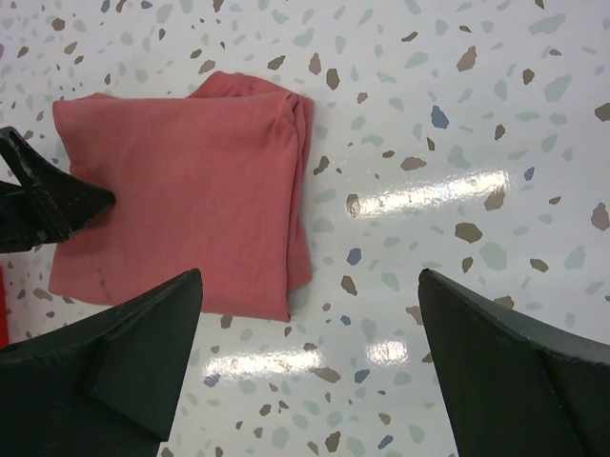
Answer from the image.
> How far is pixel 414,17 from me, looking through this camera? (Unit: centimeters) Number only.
32.5
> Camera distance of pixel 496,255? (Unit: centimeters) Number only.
29.9
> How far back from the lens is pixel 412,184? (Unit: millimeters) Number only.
320
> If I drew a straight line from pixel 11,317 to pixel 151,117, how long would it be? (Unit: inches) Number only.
12.0
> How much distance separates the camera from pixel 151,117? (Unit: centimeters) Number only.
37.0
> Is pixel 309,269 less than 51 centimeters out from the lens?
yes
